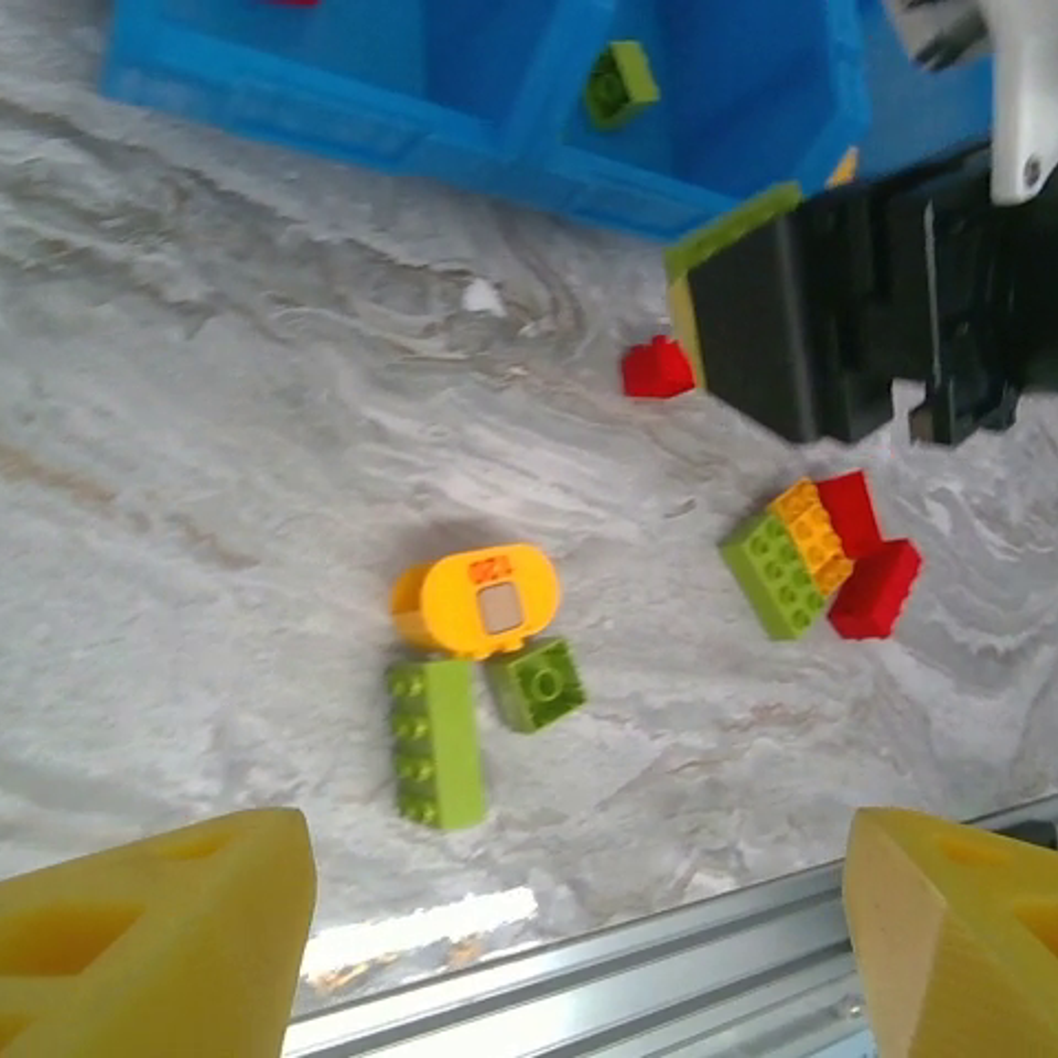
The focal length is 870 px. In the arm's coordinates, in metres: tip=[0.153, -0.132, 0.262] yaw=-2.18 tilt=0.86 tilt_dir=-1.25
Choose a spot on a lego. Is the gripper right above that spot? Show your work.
Lego: at (430, 693)
Where the gripper would land: (157, 754)
Error right in the image ≈ 0.089 m
Error up in the image ≈ 0.022 m
Image right, in the arm's axes = (cos(yaw), sin(yaw)) = (cos(-2.18), sin(-2.18)) = (-0.572, -0.820)
Image up, in the arm's axes = (-sin(yaw), cos(yaw)) = (0.820, -0.572)
Move = error right · image right + error up · image up = 0.089 · (-0.572, -0.820) + 0.022 · (0.820, -0.572) = (-0.033, -0.086) m
Target = tip + move = (0.153, -0.132) + (-0.033, -0.086) = (0.120, -0.218) m
Distance to move = √((-0.033)² + (-0.086)²) = 0.092 m
Lined up (within 0.02 m)? 0.092 ≥ 0.02, so no
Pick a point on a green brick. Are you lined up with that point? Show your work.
Green brick: at (763, 560)
Where the gripper would land: (157, 754)
Error right in the image ≈ 0.285 m
Error up in the image ≈ 0.094 m
Image right, in the arm's axes = (cos(yaw), sin(yaw)) = (cos(-2.18), sin(-2.18)) = (-0.572, -0.820)
Image up, in the arm's axes = (-sin(yaw), cos(yaw)) = (0.820, -0.572)
Move = error right · image right + error up · image up = 0.285 · (-0.572, -0.820) + 0.094 · (0.820, -0.572) = (-0.086, -0.287) m
Target = tip + move = (0.153, -0.132) + (-0.086, -0.287) = (0.067, -0.419) m
Distance to move = √((-0.086)² + (-0.287)²) = 0.300 m
Lined up (within 0.02 m)? 0.300 ≥ 0.02, so no
